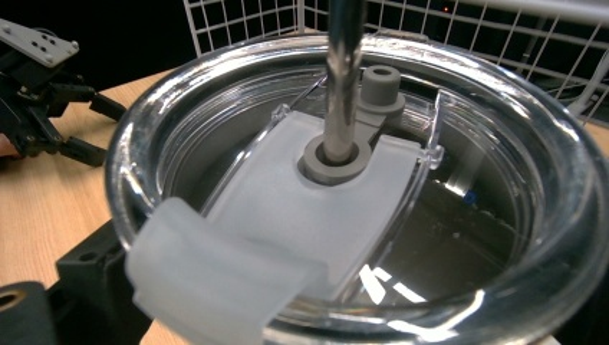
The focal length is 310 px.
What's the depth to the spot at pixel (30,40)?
295 mm
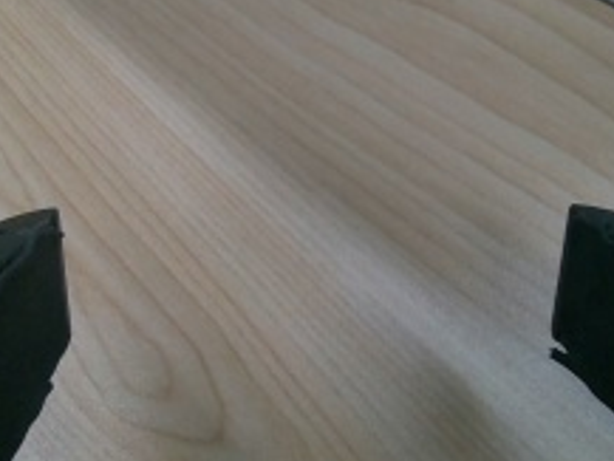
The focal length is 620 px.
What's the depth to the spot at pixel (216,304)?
132 mm
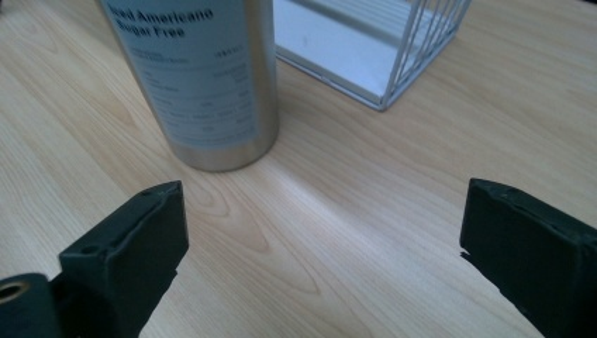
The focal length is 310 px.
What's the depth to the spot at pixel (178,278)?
179 mm
